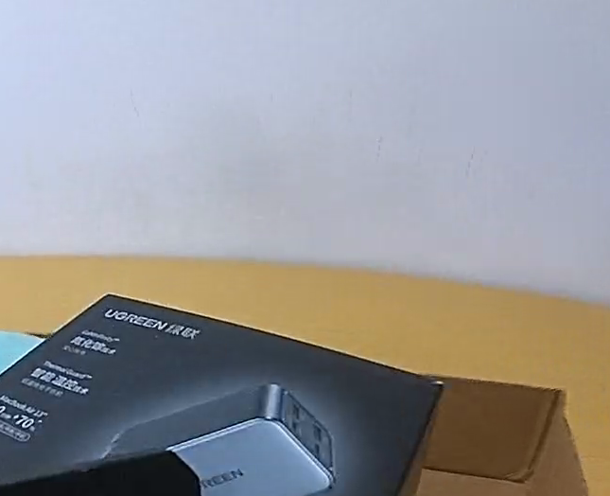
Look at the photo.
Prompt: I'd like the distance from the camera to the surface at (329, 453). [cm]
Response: 11.1 cm

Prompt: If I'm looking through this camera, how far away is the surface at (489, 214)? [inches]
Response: 32.5 in

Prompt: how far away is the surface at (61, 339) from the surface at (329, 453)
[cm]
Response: 7.3 cm

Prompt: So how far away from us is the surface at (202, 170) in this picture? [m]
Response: 0.854 m

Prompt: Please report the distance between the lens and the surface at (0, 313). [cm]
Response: 68.6 cm

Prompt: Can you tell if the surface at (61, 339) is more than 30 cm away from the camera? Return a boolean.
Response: False

